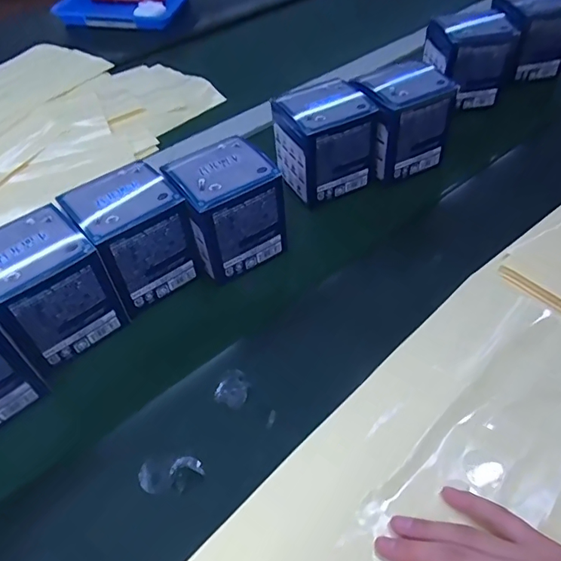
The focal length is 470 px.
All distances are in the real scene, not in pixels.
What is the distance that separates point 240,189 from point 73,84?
45.8 centimetres

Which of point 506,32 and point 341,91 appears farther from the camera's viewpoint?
point 506,32

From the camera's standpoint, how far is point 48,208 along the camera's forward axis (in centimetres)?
38.3

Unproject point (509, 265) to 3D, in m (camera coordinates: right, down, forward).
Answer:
(0.202, -0.013, 0.417)

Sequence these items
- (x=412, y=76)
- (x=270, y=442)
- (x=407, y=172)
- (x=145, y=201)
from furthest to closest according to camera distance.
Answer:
(x=407, y=172)
(x=412, y=76)
(x=145, y=201)
(x=270, y=442)

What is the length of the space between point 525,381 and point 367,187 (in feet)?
0.848

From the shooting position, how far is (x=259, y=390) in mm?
363

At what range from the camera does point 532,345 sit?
374mm

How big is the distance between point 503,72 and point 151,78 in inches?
18.93

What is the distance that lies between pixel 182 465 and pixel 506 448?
0.231 metres

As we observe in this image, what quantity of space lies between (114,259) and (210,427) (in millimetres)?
151

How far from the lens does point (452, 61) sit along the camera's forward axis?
56.6 cm

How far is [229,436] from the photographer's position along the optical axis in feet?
1.107

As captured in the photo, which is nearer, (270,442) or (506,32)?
(270,442)

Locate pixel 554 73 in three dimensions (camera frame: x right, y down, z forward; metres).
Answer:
(0.384, -0.290, 0.662)

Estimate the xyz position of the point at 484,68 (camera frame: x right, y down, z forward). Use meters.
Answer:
(0.250, -0.260, 0.580)

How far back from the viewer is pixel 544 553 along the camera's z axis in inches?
10.14

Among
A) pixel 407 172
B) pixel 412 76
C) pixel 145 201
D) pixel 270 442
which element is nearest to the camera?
pixel 270 442

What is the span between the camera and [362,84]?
1.574 ft

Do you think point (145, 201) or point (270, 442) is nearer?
point (270, 442)

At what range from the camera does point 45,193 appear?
52.3cm

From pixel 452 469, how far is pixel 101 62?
2.348 ft

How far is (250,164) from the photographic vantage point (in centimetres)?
40.6
